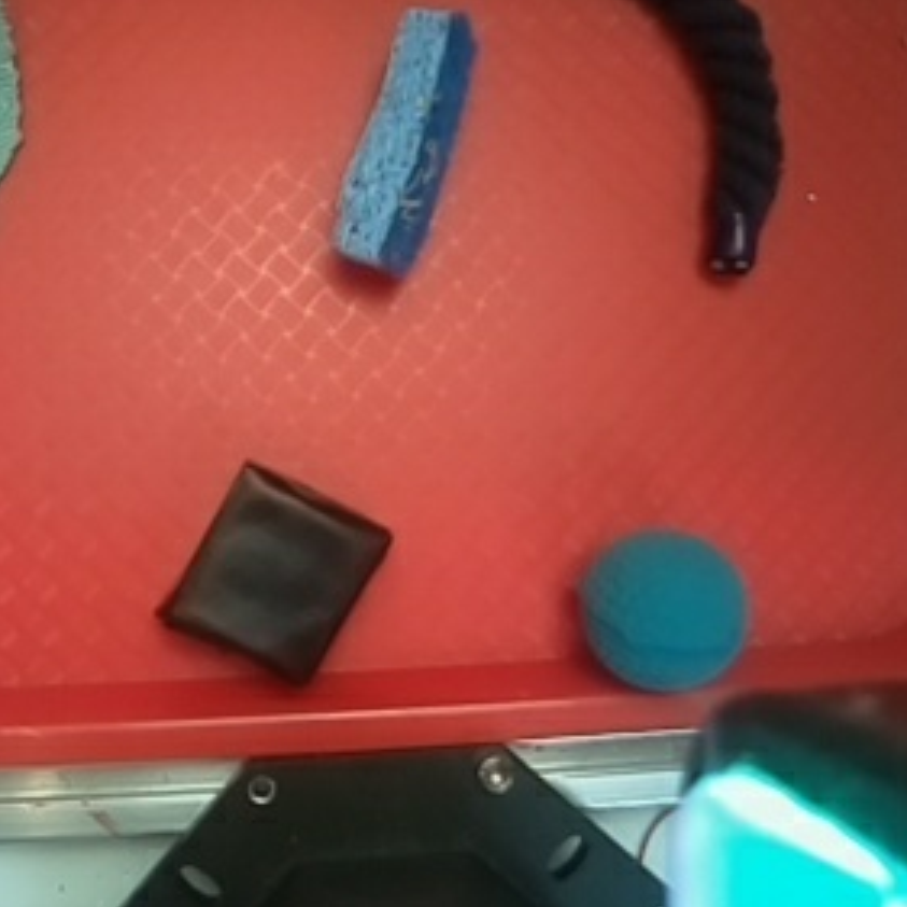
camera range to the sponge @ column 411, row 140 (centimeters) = 26
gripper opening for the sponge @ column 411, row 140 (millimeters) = 22
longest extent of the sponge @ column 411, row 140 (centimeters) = 7
